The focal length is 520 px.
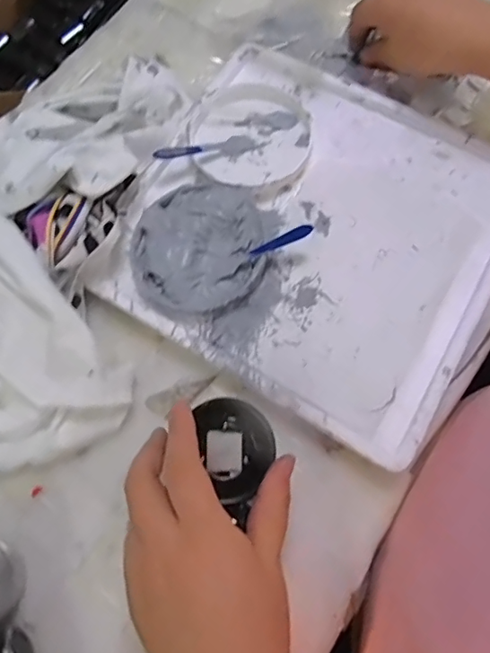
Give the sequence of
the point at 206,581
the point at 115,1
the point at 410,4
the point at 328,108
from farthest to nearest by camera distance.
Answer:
the point at 115,1, the point at 328,108, the point at 410,4, the point at 206,581

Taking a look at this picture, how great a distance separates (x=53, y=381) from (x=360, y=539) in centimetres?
22.1

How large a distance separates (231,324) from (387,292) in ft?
0.371

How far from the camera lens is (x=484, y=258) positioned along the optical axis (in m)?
0.359

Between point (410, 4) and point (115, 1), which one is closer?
point (410, 4)

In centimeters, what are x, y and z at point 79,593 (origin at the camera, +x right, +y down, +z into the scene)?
(-10.1, 16.1, 35.1)

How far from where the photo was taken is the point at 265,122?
41.3 cm

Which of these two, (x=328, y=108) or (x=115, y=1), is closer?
(x=328, y=108)

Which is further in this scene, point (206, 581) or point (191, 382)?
point (191, 382)

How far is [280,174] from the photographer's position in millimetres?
399

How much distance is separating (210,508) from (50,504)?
14.2 centimetres

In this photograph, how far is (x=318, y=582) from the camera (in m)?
0.340

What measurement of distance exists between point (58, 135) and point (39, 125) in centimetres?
1.6

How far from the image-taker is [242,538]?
0.277 metres

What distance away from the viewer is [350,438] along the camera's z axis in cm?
34.0

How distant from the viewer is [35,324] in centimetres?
35.6

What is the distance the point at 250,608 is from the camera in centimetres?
26.2

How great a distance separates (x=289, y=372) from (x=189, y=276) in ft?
0.326

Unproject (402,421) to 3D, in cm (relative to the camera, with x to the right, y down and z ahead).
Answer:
(10.2, 5.9, 33.8)

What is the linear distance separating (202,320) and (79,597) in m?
0.186

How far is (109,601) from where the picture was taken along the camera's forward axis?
0.349 metres

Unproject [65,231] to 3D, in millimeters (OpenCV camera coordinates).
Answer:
(-126, -69, 370)

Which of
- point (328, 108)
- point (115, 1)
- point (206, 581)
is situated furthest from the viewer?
point (115, 1)
